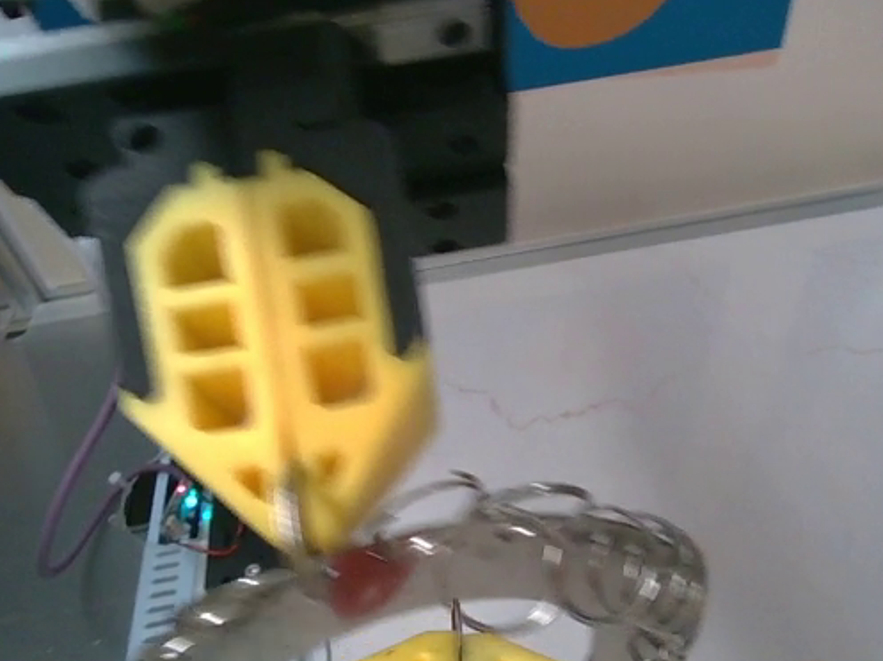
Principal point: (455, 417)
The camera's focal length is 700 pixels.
### Taking the camera as the origin, where is the red tag? Express it as x, y, z in millimetres along x right, y down, z forward.
(-14, 27, 116)

